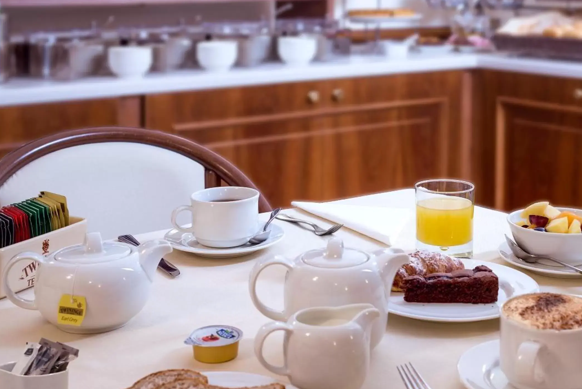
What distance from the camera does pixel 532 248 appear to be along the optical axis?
1147 mm

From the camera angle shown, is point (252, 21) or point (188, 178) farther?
point (252, 21)

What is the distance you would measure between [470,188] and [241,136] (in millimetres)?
1755

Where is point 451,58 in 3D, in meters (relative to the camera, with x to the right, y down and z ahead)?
(0.60, -0.51, 3.24)

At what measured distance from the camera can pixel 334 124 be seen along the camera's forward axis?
10.0ft

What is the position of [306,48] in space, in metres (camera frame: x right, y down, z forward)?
(0.05, -0.51, 3.04)

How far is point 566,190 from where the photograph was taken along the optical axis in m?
3.06

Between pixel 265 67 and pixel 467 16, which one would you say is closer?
pixel 265 67

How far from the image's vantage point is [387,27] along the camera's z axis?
3.75m

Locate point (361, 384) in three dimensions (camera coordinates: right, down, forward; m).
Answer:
(0.06, 0.17, 0.78)

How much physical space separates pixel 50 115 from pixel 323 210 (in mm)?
1332

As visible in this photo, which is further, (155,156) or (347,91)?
(347,91)

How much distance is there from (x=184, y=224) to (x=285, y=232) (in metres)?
0.17

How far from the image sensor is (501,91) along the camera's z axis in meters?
3.24

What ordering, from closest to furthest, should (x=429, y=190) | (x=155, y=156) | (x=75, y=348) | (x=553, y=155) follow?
(x=75, y=348) < (x=429, y=190) < (x=155, y=156) < (x=553, y=155)

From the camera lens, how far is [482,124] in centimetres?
335

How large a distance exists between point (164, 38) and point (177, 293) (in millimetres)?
1970

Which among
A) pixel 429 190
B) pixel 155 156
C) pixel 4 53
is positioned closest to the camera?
pixel 429 190

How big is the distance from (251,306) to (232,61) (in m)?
1.97

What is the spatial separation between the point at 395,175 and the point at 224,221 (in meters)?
2.11

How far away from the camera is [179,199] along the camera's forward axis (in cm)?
163

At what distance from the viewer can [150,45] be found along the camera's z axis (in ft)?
9.45

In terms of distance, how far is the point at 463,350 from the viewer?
90cm
